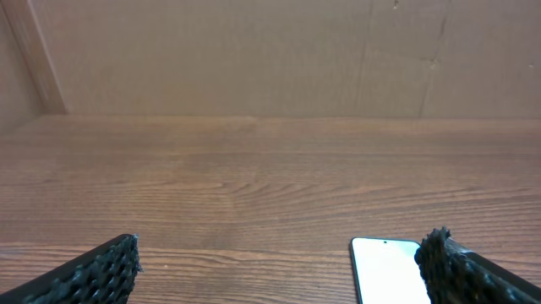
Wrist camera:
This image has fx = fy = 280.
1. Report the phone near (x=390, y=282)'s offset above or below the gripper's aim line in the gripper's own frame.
The phone near (x=390, y=282) is 15.5 cm down.
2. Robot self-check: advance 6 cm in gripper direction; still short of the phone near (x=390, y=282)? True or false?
true
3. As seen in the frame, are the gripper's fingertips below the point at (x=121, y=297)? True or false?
False.
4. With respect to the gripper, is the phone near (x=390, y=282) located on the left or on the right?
Right.
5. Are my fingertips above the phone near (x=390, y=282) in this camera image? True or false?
True.
